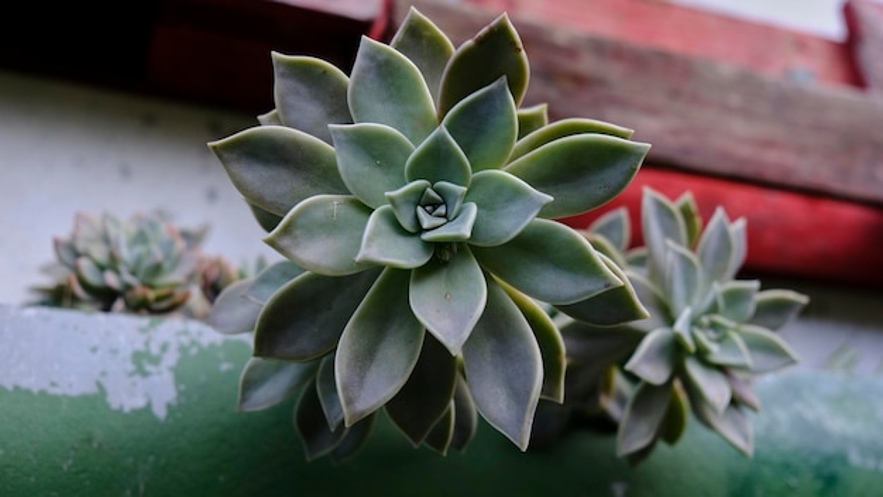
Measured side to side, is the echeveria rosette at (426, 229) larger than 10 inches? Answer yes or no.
no
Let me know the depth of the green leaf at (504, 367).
14.1 inches
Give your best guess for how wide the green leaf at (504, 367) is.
0.9 inches
